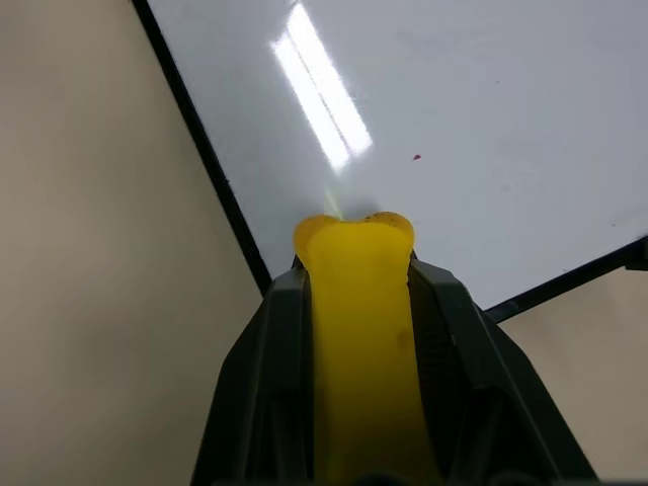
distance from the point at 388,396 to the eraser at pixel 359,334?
1.3 centimeters
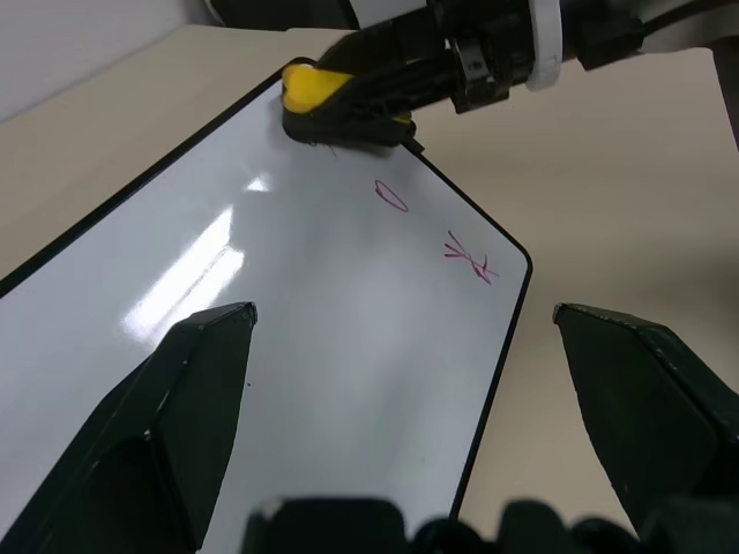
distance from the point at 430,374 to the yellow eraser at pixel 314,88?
14.0 centimeters
